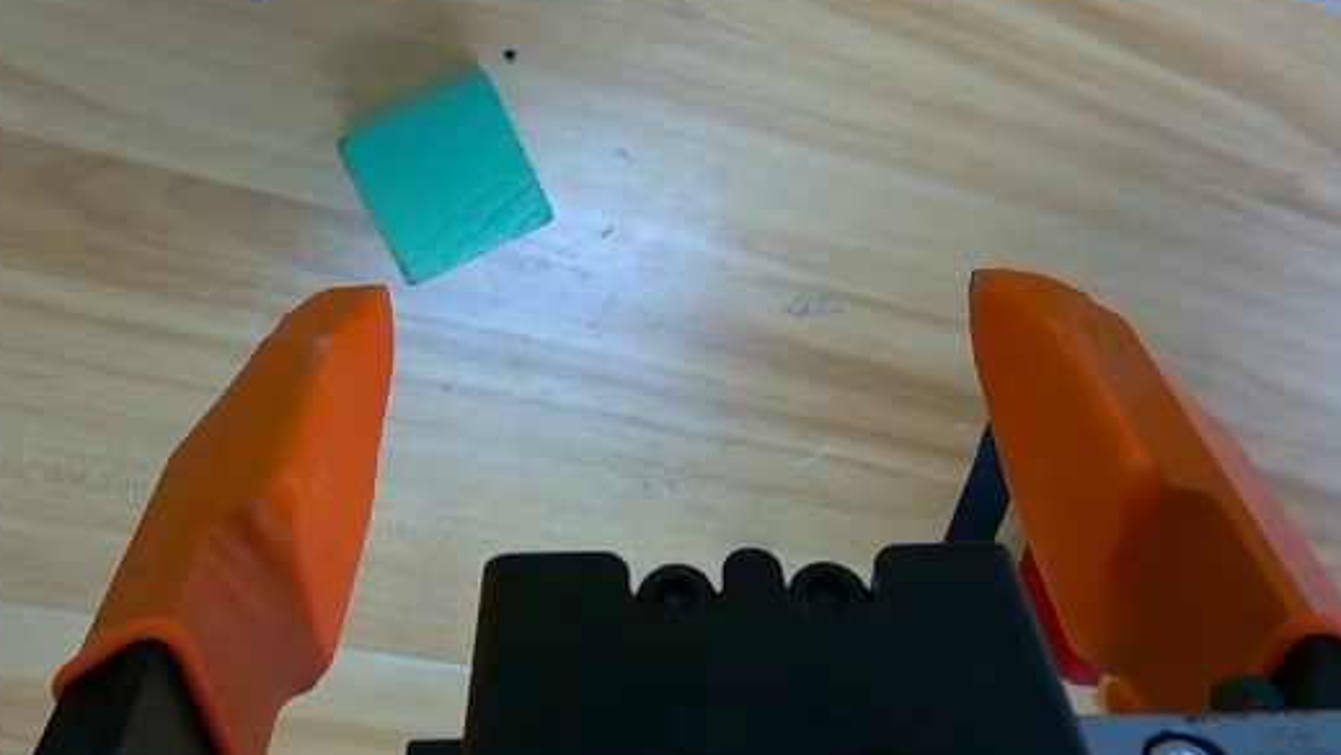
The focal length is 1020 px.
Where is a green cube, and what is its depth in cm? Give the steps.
Pixel: (445, 174)
Endpoints: (367, 208), (517, 138)
Size in the image = √((517 - 367)² + (208 - 138)²) = 166 px
Real size ≈ 4.0 cm
Depth = focal length × real size / size in the image = 1020 × 4.0 / 166 = 24.6 cm
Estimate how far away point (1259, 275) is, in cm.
35.1
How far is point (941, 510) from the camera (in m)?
0.353
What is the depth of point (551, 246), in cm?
30.0
